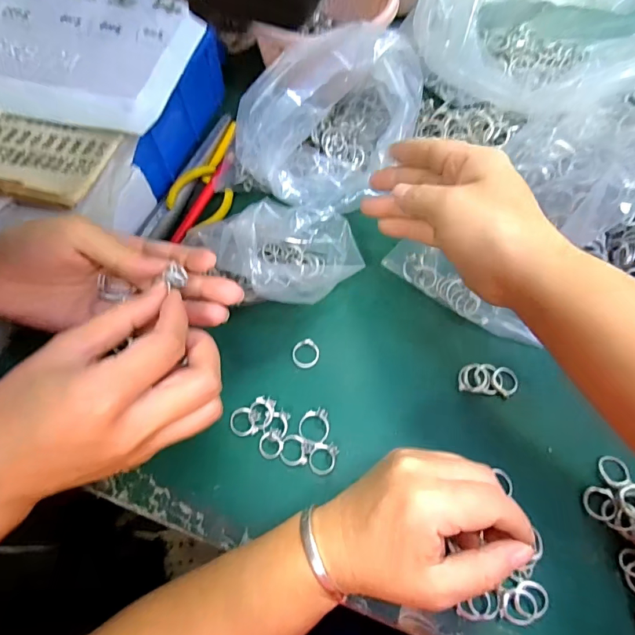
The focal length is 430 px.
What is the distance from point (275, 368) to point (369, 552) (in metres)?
0.15

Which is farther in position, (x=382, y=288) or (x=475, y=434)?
(x=382, y=288)

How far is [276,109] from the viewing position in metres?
0.34

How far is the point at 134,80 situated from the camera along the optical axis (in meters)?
0.34

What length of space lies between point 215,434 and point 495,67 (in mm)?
445

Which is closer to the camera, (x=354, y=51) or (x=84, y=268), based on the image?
(x=84, y=268)

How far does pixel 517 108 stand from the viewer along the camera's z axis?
0.38 metres

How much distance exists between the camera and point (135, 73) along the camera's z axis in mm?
346

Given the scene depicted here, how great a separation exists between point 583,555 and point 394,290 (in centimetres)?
22.9

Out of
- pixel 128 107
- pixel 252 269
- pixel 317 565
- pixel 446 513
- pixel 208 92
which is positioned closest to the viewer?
pixel 446 513

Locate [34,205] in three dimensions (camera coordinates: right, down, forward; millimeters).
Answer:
(-197, -78, 302)

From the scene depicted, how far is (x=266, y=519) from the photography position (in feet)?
0.99

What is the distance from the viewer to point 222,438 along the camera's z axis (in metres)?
0.32

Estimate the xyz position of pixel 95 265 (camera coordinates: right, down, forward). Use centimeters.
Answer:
(-13.3, -3.1, 26.0)

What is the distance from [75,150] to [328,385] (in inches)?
10.00

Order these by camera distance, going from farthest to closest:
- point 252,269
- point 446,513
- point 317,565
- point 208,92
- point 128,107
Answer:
1. point 208,92
2. point 128,107
3. point 252,269
4. point 317,565
5. point 446,513

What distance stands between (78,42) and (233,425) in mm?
341

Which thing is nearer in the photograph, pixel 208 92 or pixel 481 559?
pixel 481 559

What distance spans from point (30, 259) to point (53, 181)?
0.252 ft

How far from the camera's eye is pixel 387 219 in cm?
30.7

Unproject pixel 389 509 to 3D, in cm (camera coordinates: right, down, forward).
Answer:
(3.7, 10.0, 22.6)

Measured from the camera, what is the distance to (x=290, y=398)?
335 millimetres

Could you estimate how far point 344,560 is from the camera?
23.6 centimetres
